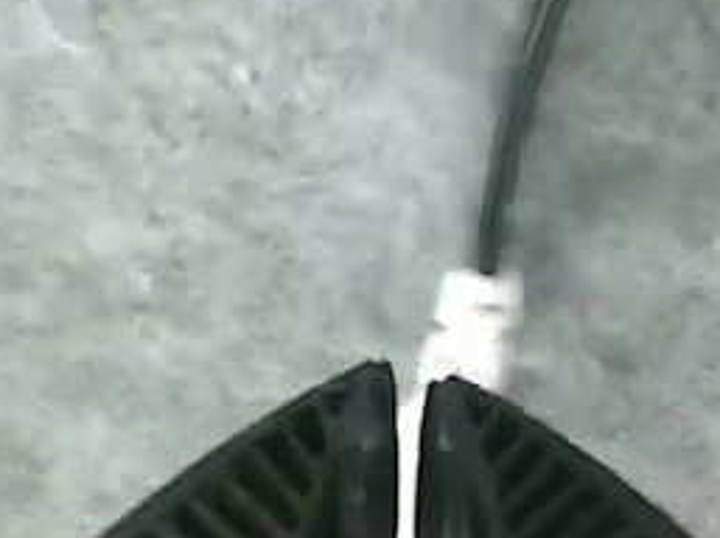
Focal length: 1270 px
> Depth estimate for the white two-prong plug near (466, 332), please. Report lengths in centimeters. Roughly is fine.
16
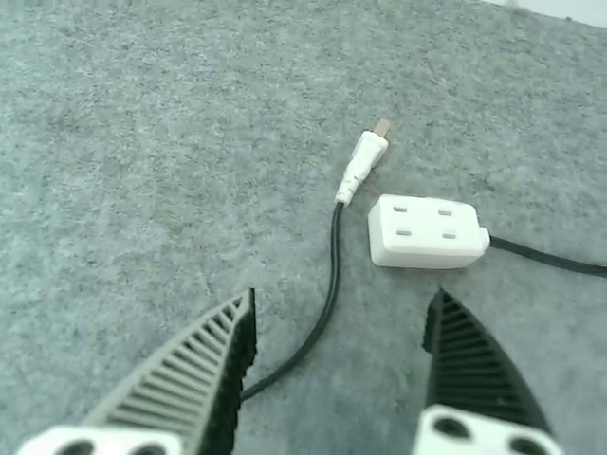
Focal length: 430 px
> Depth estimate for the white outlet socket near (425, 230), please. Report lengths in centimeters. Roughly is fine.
18
